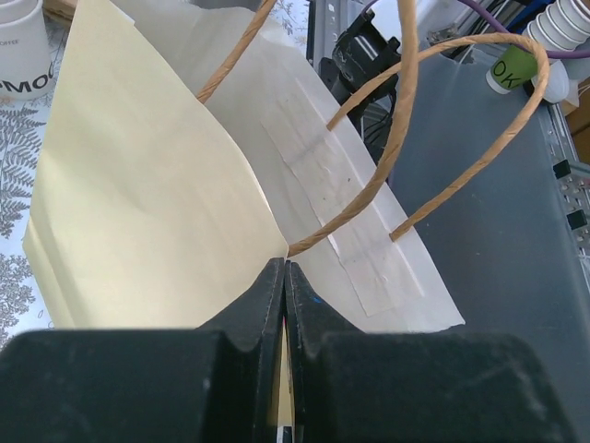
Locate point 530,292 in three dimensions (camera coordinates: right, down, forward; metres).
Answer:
(0.371, 0.103, 0.547)

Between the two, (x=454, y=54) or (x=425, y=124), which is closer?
(x=425, y=124)

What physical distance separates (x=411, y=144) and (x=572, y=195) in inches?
13.76

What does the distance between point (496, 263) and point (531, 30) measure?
1.430ft

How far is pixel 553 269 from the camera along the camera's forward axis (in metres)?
0.584

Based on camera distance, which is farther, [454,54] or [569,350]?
[454,54]

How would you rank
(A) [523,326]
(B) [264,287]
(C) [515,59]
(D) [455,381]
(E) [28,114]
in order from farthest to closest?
(C) [515,59] > (A) [523,326] > (E) [28,114] > (B) [264,287] > (D) [455,381]

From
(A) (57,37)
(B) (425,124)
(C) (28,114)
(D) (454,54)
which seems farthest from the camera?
(D) (454,54)

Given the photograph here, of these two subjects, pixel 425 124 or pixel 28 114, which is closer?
pixel 28 114

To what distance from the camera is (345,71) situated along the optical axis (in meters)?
0.466

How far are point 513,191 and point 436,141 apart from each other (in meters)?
0.165

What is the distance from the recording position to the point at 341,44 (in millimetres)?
451

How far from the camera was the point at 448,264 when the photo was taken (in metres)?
0.517

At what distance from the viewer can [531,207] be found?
2.061ft

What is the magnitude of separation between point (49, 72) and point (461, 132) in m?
0.632

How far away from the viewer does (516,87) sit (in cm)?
72.3

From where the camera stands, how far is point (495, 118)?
69.7 cm

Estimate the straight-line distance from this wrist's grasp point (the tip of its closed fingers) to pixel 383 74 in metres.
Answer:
0.363

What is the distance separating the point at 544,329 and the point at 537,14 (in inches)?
22.12

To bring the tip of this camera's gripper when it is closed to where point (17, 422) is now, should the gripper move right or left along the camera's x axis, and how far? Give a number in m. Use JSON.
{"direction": "left", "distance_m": 0.020}

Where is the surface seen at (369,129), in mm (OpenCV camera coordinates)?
(127, -148, 562)

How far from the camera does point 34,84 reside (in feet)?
1.309

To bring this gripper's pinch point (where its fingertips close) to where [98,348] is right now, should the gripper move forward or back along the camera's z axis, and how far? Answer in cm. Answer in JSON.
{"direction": "back", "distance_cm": 11.7}

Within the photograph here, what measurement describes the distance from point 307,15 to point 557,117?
58.1 cm

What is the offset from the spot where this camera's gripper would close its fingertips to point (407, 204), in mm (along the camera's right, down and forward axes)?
(178, -48, 387)

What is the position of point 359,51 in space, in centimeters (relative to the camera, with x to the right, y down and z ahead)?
(8.7, -21.2, 44.0)

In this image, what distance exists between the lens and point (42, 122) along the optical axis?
0.408m
